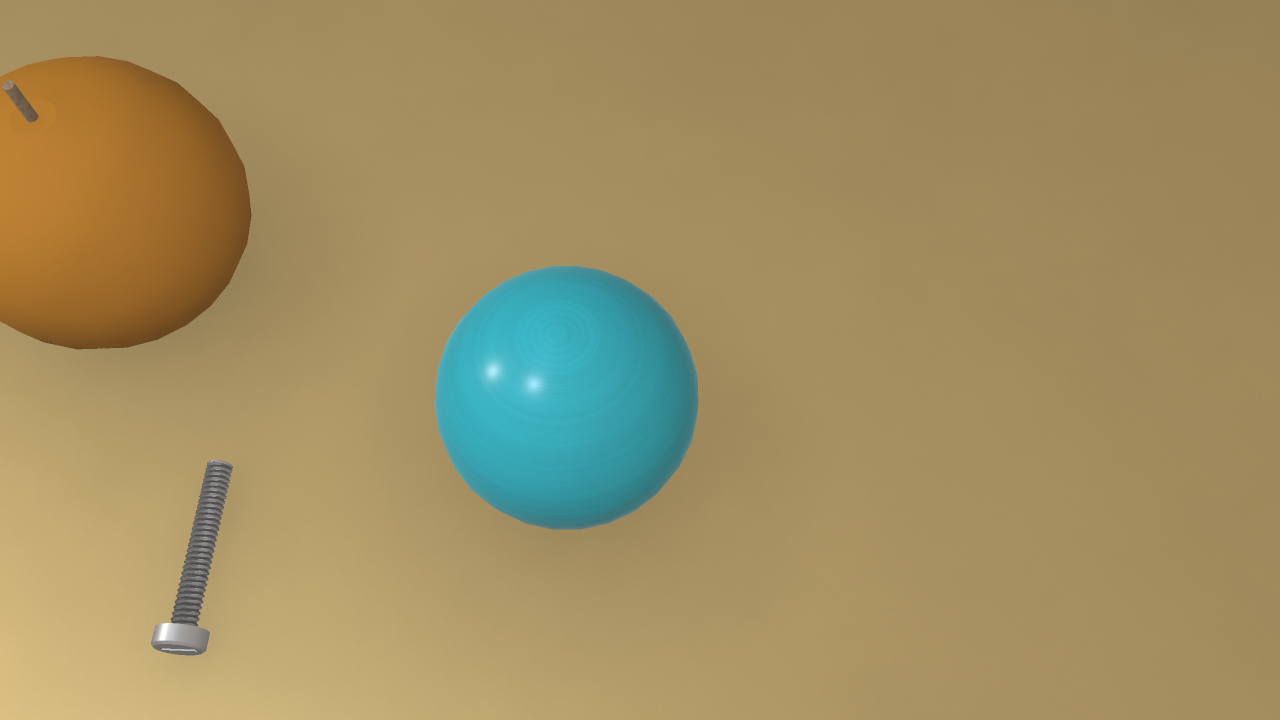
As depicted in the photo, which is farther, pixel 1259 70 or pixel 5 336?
pixel 1259 70

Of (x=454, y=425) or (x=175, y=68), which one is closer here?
(x=454, y=425)

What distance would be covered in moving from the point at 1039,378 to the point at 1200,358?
4.1cm

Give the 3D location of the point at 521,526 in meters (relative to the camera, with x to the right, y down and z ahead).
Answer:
(-0.027, 0.038, 0.264)

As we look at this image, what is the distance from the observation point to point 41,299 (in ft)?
0.801

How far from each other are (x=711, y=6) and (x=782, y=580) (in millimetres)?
175

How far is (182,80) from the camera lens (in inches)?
12.88

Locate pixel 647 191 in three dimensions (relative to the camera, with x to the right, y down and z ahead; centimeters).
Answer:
(0.2, -4.5, 30.7)

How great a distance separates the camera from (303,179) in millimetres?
310

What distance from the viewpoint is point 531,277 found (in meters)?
0.236

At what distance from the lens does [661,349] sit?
23.0cm

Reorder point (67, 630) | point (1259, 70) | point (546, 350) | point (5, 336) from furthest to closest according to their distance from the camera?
point (1259, 70), point (5, 336), point (67, 630), point (546, 350)

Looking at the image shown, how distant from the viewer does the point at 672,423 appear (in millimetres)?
230

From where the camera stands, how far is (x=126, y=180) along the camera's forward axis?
24.1 centimetres

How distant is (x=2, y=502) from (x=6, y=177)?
8.0 cm

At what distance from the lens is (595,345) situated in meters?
0.222

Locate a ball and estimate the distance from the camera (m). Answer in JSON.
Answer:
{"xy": [566, 397], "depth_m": 0.219}

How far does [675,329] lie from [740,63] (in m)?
0.119
